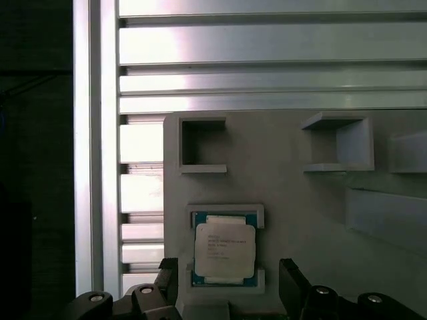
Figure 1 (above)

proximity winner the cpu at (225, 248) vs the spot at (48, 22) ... cpu at (225, 248)
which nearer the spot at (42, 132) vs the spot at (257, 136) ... spot at (257, 136)
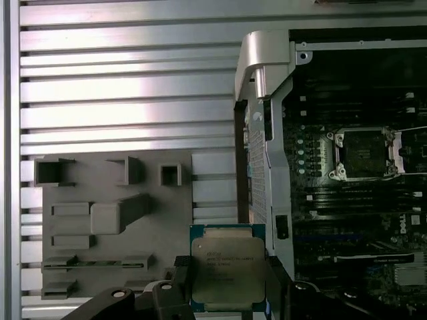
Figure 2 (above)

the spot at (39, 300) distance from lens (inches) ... 15.1
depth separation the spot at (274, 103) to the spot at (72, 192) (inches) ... 5.7
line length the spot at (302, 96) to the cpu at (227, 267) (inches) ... 11.0
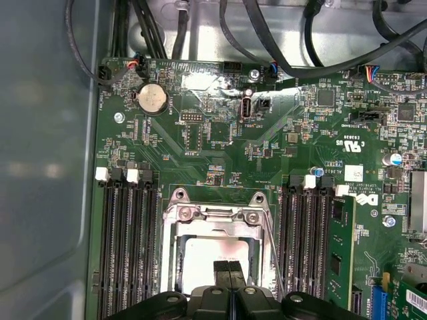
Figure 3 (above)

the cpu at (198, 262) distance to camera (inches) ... 7.0
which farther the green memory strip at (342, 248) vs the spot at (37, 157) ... green memory strip at (342, 248)
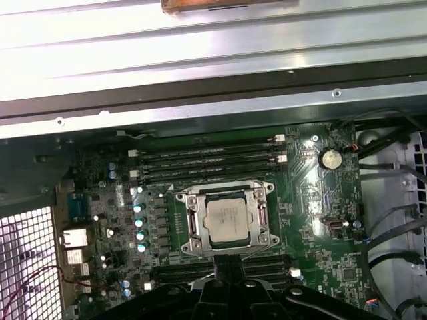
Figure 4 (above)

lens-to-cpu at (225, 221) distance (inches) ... 10.6
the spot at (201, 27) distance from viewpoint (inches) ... 11.9
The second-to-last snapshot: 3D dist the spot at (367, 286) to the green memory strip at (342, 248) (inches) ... 2.0
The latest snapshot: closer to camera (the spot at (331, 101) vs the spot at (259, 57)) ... spot at (331, 101)
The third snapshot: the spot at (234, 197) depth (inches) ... 7.3
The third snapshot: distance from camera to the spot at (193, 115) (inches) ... 7.4
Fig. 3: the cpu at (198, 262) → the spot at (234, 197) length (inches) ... 2.0
